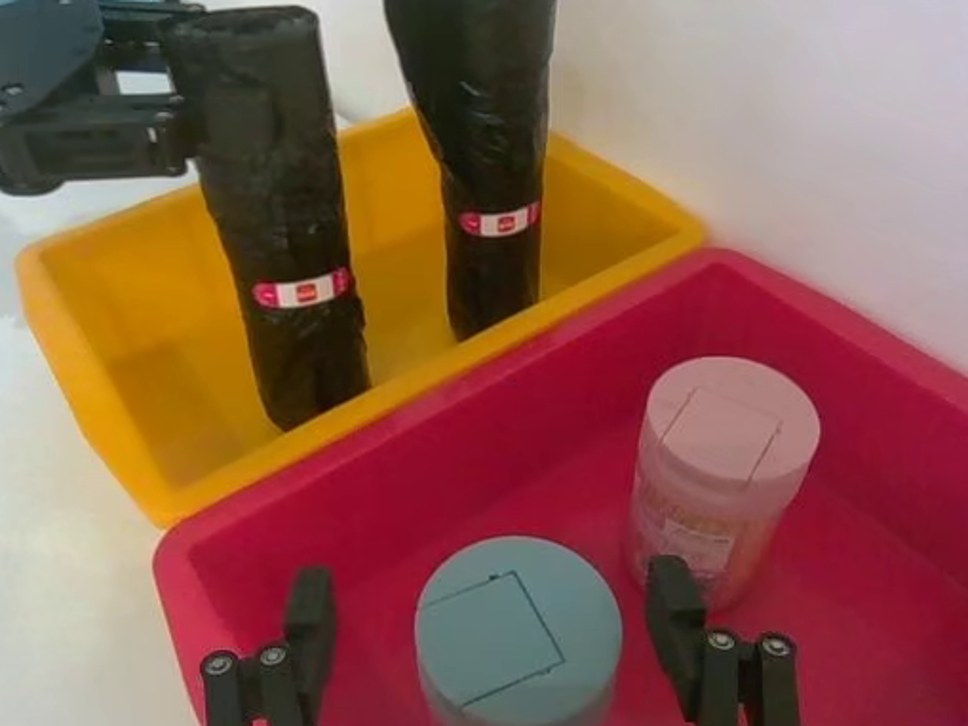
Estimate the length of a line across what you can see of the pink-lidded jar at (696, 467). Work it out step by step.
Physical size ≈ 4.5 cm
Edge pixels: (640, 441), (785, 508)
Size in the image = sqrt((785 - 640)^2 + (508 - 441)^2) = 160 px
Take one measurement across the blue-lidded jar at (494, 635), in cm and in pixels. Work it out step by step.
Physical size ≈ 4.7 cm
Edge pixels: (415, 635), (620, 635)
Size in the image = 620 - 415 = 205 px
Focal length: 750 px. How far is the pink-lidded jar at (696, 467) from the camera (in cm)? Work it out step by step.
Depth = focal length * physical size / size in the image = 750 * 4.5 / 160 = 21.1 cm
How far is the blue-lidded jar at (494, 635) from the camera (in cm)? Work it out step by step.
Depth = focal length * physical size / size in the image = 750 * 4.7 / 205 = 17.2 cm
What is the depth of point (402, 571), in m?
0.278
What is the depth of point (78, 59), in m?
0.216
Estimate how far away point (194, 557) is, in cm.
21.1
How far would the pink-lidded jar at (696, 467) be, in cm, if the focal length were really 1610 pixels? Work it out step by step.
Depth = focal length * physical size / size in the image = 1610 * 4.5 / 160 = 45.3 cm
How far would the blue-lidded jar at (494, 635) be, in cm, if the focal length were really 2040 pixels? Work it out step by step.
Depth = focal length * physical size / size in the image = 2040 * 4.7 / 205 = 46.8 cm
